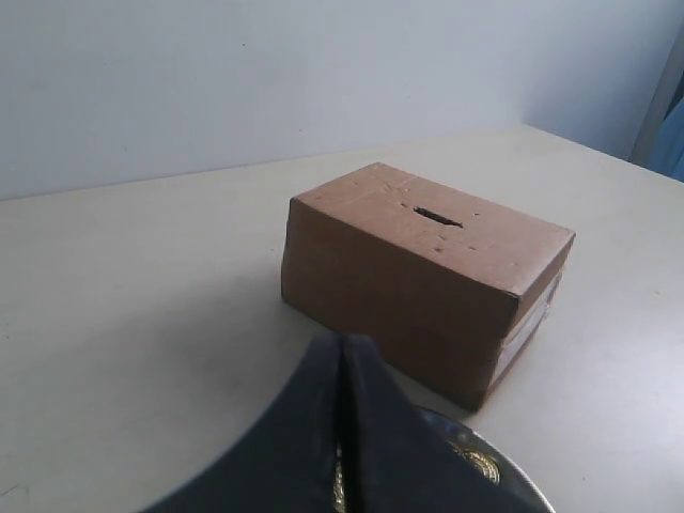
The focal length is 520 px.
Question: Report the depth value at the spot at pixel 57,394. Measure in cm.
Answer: 35.6 centimeters

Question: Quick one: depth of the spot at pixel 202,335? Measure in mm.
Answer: 425 millimeters

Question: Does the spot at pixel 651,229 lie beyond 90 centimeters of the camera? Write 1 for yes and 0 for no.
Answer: 0

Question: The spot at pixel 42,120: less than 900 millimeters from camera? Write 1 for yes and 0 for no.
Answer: 1

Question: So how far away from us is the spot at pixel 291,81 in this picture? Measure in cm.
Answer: 72.7 centimeters

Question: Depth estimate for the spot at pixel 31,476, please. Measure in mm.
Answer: 303 millimeters

